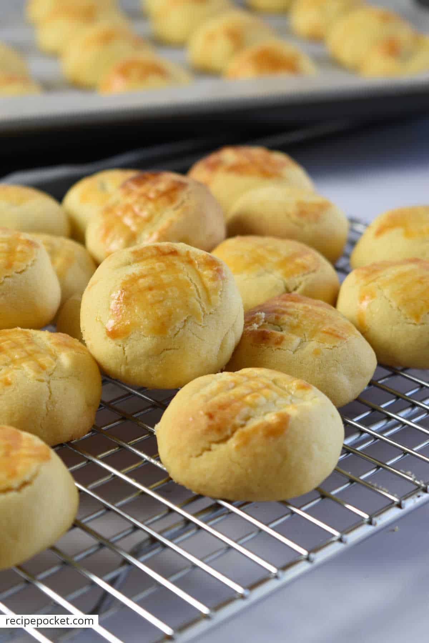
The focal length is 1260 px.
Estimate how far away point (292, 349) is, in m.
0.370
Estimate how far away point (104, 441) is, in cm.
37.2
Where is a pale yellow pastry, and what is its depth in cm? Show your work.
Location: (249, 435)
Edges: (157, 435), (343, 437)
Span in pixels = √((343 − 157)² + (437 − 435)²) = 186 px
True span ≈ 4.9 cm
Distance from the camera = focal length × true span ÷ span in pixels = 1260 × 4.9 ÷ 186 = 33.2 cm
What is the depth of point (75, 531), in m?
0.330
